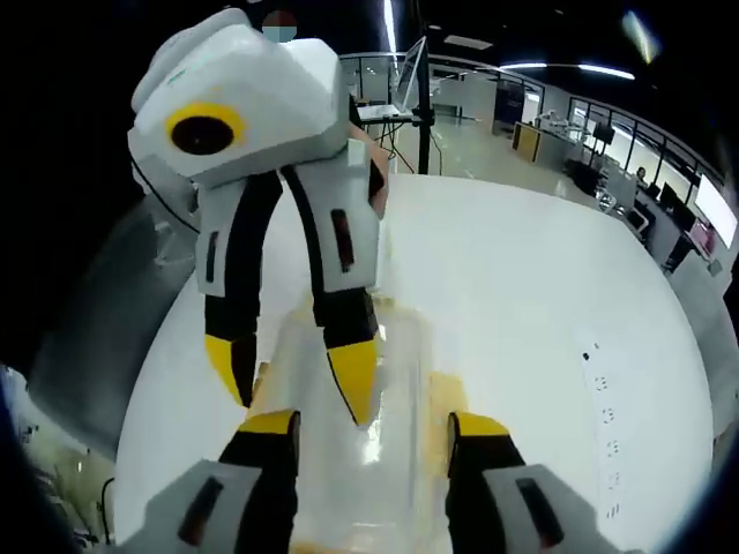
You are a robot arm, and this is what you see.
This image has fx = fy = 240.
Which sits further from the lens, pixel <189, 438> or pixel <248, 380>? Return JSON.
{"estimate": "pixel <189, 438>"}
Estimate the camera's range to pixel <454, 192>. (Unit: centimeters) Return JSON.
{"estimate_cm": 48.7}
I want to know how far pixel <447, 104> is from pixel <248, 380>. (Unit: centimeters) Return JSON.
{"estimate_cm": 666.9}
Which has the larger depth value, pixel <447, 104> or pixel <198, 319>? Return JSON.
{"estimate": "pixel <447, 104>"}
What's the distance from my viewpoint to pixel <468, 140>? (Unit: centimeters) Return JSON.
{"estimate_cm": 398.2}
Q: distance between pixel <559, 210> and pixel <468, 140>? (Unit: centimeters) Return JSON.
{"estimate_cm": 486.4}
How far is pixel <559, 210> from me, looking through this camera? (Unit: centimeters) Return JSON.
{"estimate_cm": 47.0}
